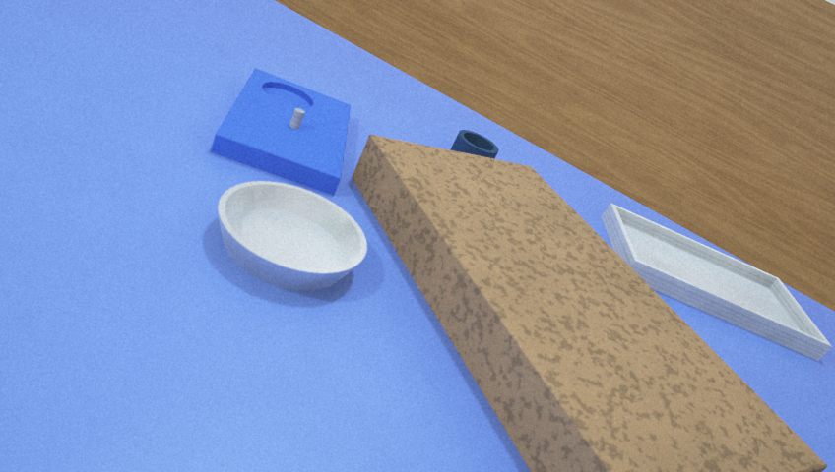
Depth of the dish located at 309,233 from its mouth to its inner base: 1.2 cm
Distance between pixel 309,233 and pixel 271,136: 8.4 cm
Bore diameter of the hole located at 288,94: 3.6 cm
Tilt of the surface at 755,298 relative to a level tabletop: 0 deg
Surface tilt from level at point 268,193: 70 deg
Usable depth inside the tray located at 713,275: 1.0 cm
